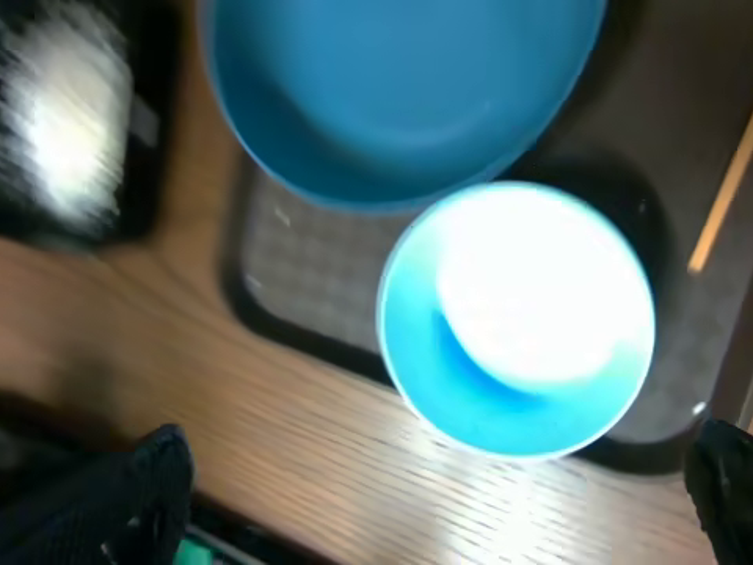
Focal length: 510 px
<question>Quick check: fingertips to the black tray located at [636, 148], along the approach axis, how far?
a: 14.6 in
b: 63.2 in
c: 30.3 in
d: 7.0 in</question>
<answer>d: 7.0 in</answer>
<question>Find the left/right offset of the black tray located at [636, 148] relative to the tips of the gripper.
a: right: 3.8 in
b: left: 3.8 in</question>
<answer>a: right: 3.8 in</answer>
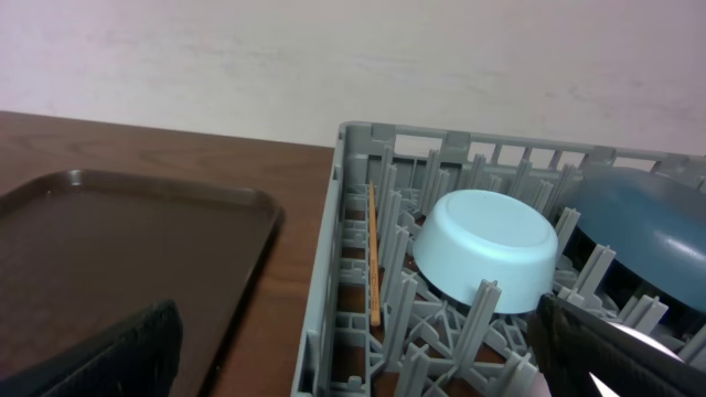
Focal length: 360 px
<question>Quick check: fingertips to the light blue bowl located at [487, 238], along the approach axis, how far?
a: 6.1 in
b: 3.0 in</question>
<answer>a: 6.1 in</answer>
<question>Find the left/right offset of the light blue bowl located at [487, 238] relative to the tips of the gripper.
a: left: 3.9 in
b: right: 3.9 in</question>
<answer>b: right: 3.9 in</answer>
